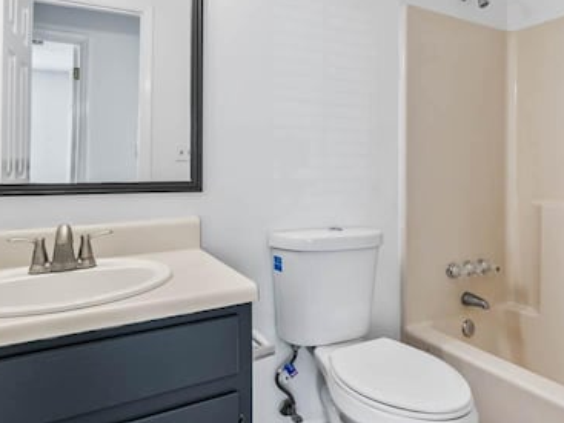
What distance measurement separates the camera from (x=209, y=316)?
1.02 meters

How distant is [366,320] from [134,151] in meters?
0.98

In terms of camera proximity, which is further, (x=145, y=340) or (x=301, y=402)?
(x=301, y=402)

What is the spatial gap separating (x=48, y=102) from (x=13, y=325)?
758 millimetres

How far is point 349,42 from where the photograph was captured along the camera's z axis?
1758 mm

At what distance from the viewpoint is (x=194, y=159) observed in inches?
60.3

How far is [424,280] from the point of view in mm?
1958

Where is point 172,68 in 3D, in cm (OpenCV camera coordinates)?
(-34, -47, 150)

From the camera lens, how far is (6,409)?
2.87ft

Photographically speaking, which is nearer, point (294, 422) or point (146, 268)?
point (146, 268)

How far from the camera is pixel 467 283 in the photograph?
2052mm

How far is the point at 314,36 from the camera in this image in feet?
5.55

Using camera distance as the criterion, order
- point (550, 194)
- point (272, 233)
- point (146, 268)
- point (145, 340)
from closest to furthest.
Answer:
1. point (145, 340)
2. point (146, 268)
3. point (272, 233)
4. point (550, 194)

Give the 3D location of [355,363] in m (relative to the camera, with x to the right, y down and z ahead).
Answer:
(0.23, 0.46, 1.37)

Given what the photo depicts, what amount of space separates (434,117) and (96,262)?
144cm

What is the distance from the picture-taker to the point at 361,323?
1.64 metres

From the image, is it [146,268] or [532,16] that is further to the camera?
[532,16]

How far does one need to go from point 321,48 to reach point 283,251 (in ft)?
2.60

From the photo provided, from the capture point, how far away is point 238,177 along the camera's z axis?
162 centimetres

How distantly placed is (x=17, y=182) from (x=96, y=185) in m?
0.19

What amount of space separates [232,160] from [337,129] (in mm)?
444

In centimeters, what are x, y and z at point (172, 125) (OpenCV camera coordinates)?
(-34, -28, 152)

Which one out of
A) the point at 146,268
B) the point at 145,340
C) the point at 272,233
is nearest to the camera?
the point at 145,340
